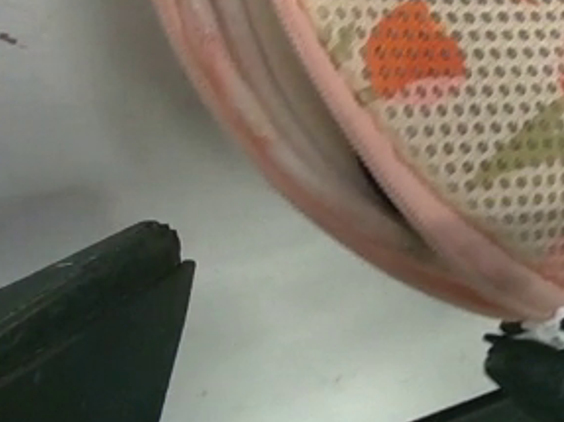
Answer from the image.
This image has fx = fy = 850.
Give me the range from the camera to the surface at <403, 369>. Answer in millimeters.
That's 270 millimeters.
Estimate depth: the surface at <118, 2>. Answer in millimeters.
Its depth is about 178 millimeters.
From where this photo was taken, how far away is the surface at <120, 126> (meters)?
I'd say 0.189 meters.
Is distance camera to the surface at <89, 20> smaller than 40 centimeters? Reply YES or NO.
YES
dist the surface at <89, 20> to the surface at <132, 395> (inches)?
Somewhere around 3.1 inches.
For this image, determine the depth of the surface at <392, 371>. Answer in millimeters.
Looks like 266 millimeters.
